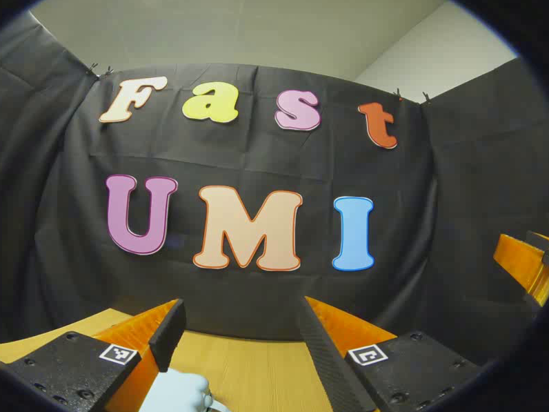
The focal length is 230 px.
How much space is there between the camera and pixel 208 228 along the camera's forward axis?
0.665 m

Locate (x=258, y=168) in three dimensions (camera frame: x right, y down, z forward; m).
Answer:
(-0.050, -0.140, 0.721)

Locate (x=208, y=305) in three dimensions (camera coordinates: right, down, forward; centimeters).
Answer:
(-21.1, 38.1, 64.9)

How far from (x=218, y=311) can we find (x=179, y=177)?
1.751 feet

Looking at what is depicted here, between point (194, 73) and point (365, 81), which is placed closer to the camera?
point (194, 73)

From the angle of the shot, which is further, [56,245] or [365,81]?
[365,81]

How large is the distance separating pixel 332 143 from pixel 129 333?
2.704 feet

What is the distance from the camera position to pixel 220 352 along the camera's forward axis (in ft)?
1.769

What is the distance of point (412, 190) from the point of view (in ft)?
2.609

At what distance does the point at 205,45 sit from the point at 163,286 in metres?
2.290

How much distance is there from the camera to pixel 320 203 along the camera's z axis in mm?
731

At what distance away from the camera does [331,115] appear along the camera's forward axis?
0.786 meters

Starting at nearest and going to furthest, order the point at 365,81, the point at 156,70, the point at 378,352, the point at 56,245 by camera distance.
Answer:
the point at 378,352 → the point at 56,245 → the point at 156,70 → the point at 365,81

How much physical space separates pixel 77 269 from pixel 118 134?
0.658 meters

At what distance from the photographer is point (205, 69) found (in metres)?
0.783

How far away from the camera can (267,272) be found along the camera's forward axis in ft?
2.225

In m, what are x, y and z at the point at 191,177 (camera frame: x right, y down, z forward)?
(-0.272, -0.110, 0.685)

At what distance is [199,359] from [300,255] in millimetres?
495

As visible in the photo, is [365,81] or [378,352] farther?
[365,81]

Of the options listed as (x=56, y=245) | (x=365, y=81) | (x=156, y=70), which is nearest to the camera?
(x=56, y=245)

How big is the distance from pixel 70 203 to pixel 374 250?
120.1 cm

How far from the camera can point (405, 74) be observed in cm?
131.7

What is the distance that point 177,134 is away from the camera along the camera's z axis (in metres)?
0.706
